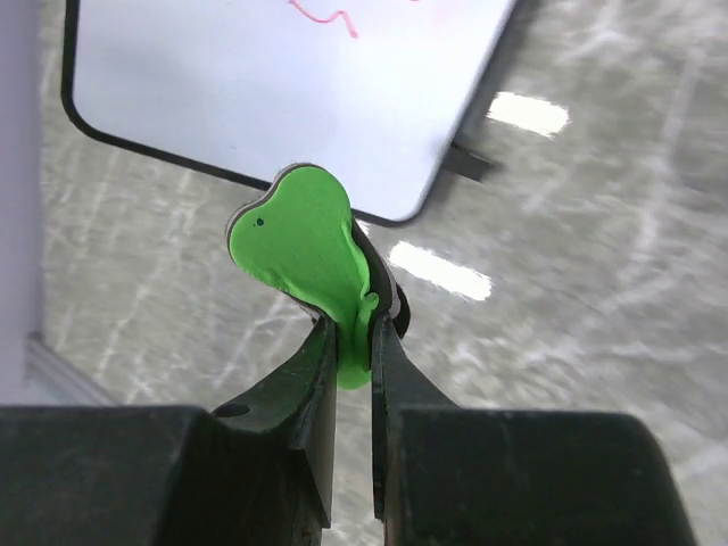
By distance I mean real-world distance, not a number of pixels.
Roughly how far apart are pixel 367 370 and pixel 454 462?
2.54 inches

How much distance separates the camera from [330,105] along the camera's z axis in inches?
9.81

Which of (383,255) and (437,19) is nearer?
(437,19)

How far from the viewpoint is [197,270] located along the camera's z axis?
0.44 meters

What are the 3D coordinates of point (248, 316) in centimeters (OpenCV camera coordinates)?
(-11.7, 4.3, 41.9)

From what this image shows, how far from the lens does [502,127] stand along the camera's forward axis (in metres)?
0.28

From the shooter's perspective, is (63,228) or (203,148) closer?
(203,148)

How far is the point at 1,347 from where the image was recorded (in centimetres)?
60.2

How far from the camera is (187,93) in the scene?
23.5 cm

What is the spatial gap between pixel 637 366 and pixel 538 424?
0.951ft

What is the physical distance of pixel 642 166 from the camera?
9.83 inches

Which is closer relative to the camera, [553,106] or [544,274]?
[553,106]

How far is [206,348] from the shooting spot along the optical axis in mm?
459

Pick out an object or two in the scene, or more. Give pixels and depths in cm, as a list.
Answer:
- eraser (302,245): 13.0 cm
- whiteboard (273,80): 23.8 cm

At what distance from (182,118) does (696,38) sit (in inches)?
10.70

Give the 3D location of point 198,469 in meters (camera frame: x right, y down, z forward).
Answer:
(-0.013, 0.015, 0.033)

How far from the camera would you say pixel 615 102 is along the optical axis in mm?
248

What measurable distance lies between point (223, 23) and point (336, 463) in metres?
0.22
